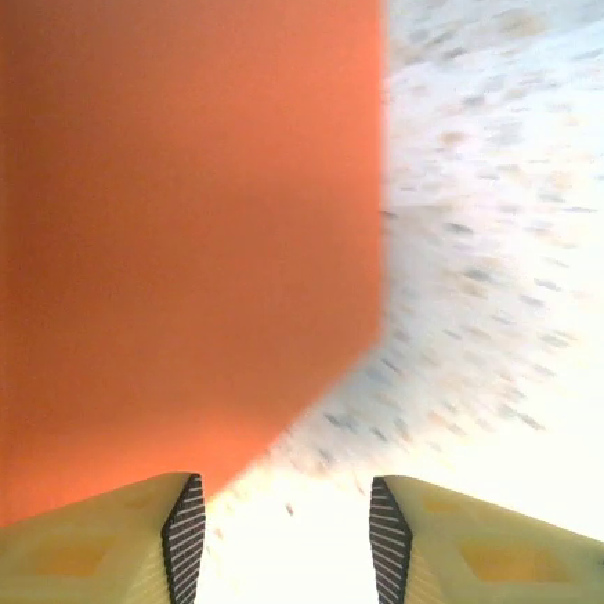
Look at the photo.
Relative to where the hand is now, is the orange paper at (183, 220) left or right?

Left, judging by the image.

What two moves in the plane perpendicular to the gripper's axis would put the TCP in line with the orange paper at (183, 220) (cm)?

Move the gripper 2.5 cm to the left and 3.2 cm up.

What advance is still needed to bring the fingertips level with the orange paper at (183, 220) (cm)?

Something like 5.5 cm.

